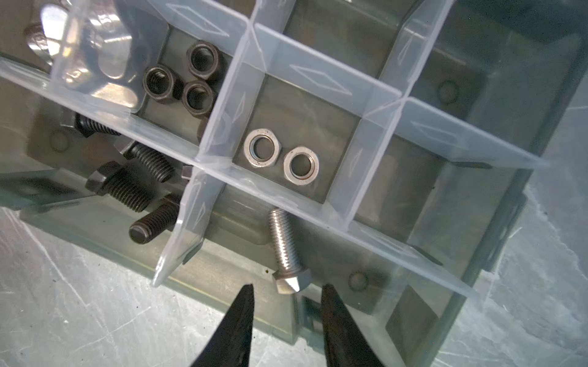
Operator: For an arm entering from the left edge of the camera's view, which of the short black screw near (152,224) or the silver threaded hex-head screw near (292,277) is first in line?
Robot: The short black screw.
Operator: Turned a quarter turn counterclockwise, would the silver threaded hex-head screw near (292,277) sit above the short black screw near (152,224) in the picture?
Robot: Yes.
